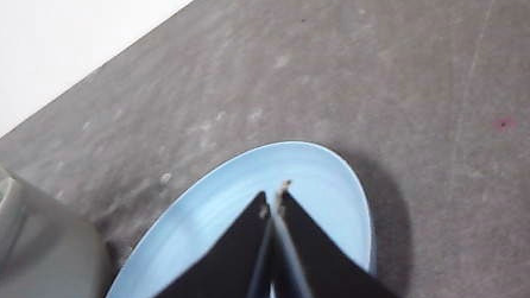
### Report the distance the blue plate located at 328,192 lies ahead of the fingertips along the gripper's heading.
Approximately 6.1 inches

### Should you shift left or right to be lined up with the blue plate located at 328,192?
Right

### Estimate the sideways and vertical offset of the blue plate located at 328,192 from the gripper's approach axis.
Right: 1.3 inches, down: 3.5 inches

